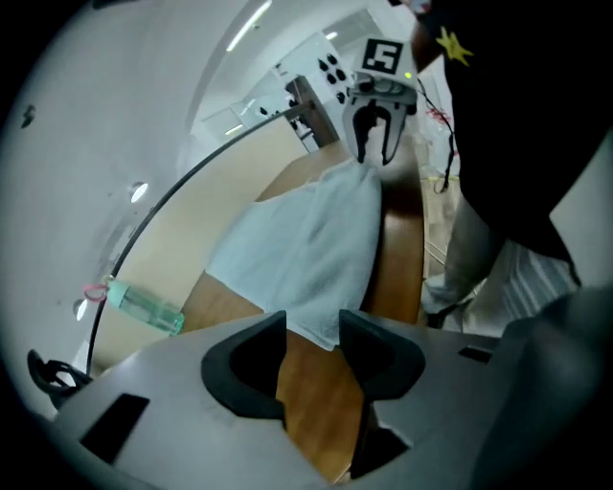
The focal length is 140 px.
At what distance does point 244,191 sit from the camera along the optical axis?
57.3 centimetres

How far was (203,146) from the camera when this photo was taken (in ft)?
7.480

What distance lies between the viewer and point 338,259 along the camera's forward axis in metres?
0.148

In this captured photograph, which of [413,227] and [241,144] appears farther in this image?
[241,144]

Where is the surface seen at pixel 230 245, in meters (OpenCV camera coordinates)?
(-0.252, 0.006, 0.427)

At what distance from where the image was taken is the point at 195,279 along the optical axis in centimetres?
43.8

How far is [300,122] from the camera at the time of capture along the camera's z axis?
0.972 m

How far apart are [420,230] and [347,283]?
0.108 metres

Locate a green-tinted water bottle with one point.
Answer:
(144, 309)

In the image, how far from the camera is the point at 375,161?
28.3cm

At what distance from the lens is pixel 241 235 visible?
1.374 ft

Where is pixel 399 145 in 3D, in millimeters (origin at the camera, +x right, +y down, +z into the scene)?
(217, -234, 273)

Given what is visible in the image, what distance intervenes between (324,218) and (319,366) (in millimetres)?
177

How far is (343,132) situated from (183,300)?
6.074ft

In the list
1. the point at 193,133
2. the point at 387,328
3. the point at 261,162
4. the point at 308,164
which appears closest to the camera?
the point at 387,328

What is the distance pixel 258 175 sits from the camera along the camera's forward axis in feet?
2.020

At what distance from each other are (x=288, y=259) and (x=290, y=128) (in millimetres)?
901

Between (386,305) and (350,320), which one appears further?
(386,305)
